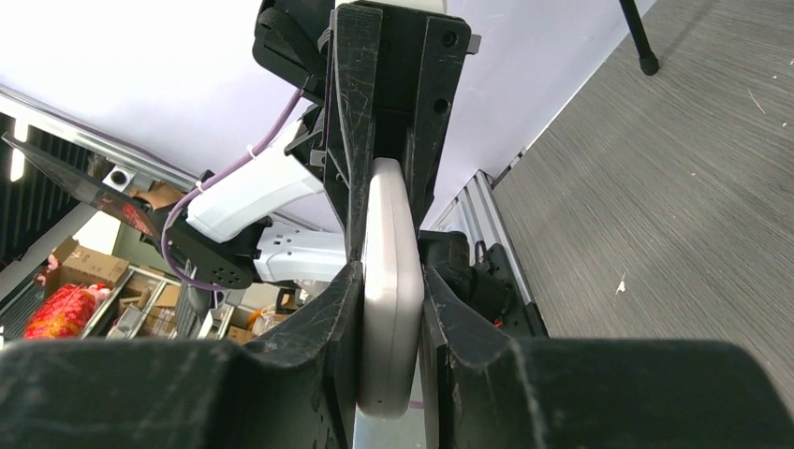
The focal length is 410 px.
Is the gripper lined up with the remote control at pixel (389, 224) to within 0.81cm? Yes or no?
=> No.
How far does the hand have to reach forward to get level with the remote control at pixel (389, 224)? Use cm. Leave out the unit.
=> 0.6
